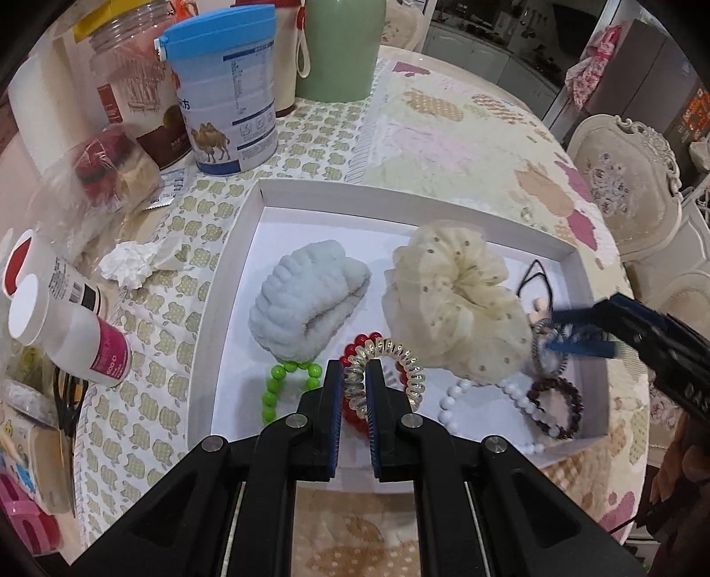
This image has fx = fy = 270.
[request] What does the pale blue fluffy scrunchie near (306, 302) measure across? In centimeters, please.
[reply] 5.7
[request] Which one is more in the foreground, the cream dotted scrunchie near (448, 306) or the patterned tablecloth near (466, 133)?
[reply] cream dotted scrunchie
[request] Which object has the greater depth, the pale blue fluffy scrunchie near (306, 302) or the white tray near (231, 284)?
[reply] white tray
[request] What's the distance from my viewpoint to the blue-lidded can near (226, 89)? In centimeters, please.
[reply] 15.9
